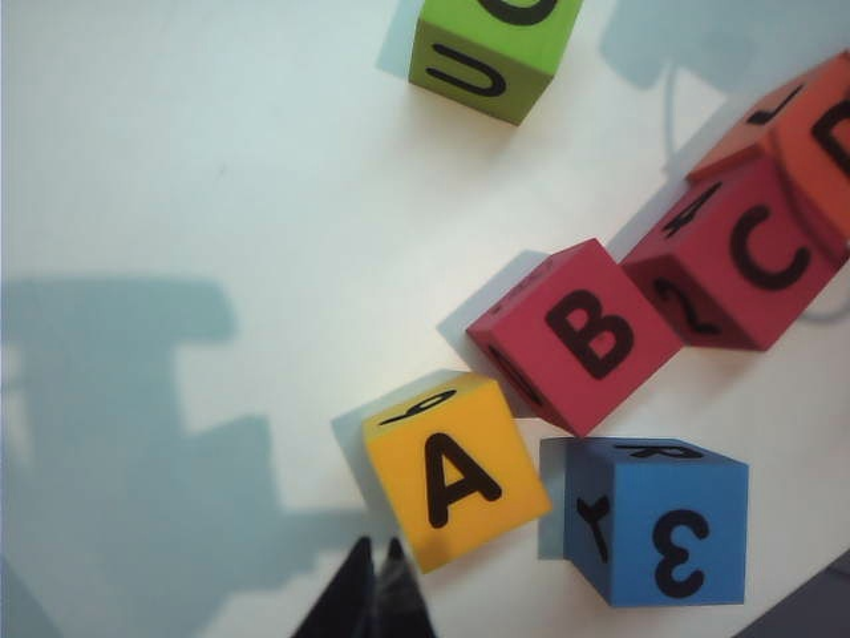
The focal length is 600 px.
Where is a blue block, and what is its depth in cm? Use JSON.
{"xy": [656, 505], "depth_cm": 21.1}
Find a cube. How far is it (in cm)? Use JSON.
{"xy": [446, 451], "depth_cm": 20.2}
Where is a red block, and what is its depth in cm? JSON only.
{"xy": [577, 338], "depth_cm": 20.9}
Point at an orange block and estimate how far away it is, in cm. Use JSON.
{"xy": [798, 125], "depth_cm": 22.2}
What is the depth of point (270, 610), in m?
0.24
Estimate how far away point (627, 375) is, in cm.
21.2
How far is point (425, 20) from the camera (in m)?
0.21
